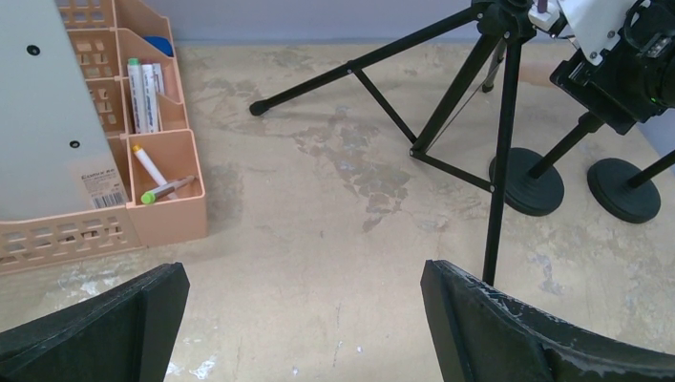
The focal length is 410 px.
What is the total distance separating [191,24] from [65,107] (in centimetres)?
33.4

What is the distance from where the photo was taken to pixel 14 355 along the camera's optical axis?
0.067 metres

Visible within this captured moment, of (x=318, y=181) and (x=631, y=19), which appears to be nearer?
(x=631, y=19)

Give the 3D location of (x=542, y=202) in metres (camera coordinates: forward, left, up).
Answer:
(0.575, -0.285, -0.017)

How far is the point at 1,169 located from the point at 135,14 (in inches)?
11.92

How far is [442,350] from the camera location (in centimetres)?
13.1

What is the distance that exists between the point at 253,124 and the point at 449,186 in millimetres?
282

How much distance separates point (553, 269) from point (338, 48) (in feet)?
1.510

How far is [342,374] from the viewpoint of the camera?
41.0cm

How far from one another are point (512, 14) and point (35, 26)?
378mm

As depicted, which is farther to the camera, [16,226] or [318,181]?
[318,181]

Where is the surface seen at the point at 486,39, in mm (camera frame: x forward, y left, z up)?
(394, -141, 143)

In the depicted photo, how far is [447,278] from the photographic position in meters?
0.132

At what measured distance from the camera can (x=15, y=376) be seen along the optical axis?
6.7cm

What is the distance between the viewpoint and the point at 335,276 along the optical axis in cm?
46.4

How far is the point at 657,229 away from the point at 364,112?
0.475m

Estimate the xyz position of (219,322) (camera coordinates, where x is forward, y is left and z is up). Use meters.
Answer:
(0.410, 0.121, -0.133)

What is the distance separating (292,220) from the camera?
490 mm

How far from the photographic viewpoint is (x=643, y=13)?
345mm

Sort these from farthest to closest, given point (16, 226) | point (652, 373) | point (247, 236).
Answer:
point (247, 236) → point (16, 226) → point (652, 373)

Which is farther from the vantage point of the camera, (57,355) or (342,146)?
(342,146)

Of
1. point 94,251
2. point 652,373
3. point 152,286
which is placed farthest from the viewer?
point 94,251

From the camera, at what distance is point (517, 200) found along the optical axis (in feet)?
1.861
